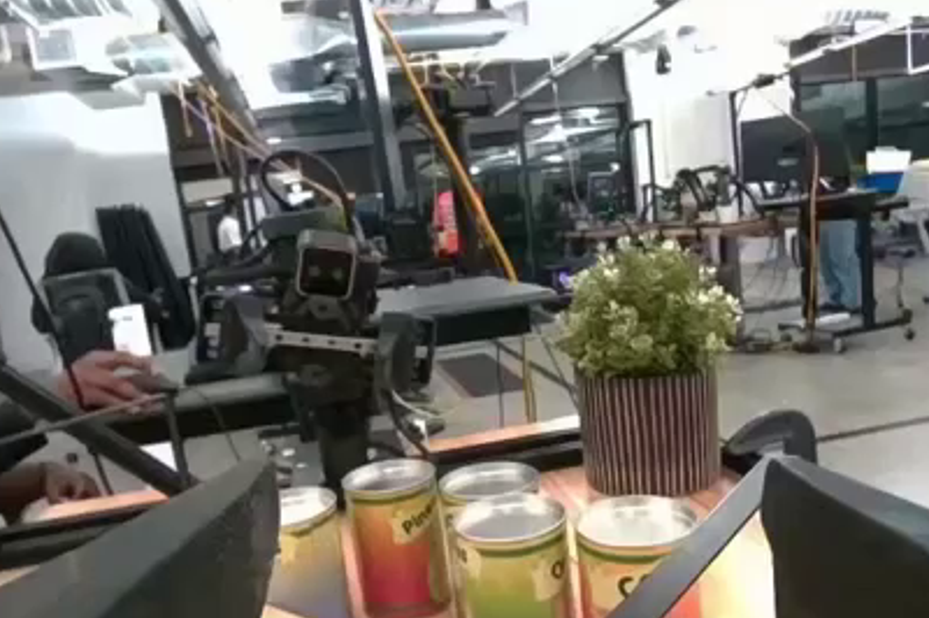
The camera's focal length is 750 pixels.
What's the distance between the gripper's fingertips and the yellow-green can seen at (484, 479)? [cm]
40.0
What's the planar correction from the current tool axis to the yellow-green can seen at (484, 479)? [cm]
right 0.1 / down 19.9
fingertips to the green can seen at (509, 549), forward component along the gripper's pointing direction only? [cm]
26.0
